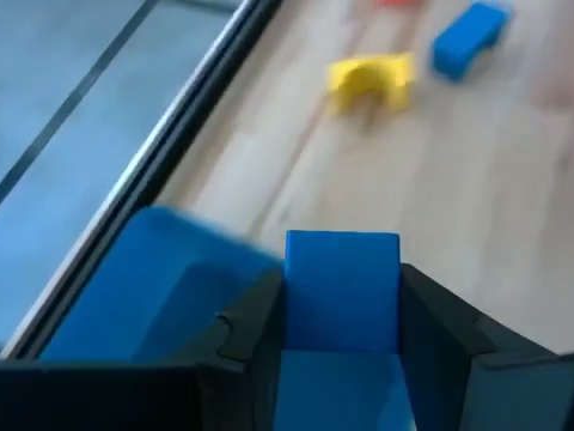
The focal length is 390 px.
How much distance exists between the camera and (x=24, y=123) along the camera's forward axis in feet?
5.597

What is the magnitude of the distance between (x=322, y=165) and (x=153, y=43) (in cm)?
173.7

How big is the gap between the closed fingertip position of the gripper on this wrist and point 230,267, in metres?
0.181

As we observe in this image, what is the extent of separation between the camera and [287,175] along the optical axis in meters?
0.310

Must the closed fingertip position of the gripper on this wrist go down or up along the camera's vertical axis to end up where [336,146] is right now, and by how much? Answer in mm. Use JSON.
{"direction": "up", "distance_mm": 75}

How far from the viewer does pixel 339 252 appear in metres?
0.098

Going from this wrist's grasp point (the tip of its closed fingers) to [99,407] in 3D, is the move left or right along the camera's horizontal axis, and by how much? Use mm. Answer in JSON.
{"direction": "left", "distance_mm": 32}

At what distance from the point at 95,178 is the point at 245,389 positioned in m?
1.618

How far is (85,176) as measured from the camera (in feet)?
4.949

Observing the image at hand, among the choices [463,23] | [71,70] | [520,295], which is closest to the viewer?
[520,295]

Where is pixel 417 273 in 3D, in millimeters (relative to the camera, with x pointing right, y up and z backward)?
(33, -15, -97)

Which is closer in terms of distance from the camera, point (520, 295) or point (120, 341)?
point (520, 295)

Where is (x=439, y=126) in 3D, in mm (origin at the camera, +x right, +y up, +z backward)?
(120, 70, -299)

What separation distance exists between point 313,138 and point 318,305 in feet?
0.789

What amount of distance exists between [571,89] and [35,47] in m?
2.293

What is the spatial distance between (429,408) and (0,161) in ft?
6.541

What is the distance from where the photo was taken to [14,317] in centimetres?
131.1

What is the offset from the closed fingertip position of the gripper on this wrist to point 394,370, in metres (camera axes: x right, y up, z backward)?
(0.052, -0.076, -0.126)

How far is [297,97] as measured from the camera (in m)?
0.342

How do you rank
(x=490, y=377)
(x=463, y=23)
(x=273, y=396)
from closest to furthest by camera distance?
(x=490, y=377)
(x=273, y=396)
(x=463, y=23)

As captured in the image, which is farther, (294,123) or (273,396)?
(294,123)

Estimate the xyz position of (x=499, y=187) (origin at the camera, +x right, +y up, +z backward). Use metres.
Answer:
(0.151, 0.020, -0.269)

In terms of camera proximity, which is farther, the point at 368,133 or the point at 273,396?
the point at 368,133

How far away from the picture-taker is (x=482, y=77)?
1.018ft

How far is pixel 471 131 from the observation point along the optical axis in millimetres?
292

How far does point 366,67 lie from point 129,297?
243 millimetres

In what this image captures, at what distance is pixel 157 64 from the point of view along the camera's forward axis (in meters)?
1.698
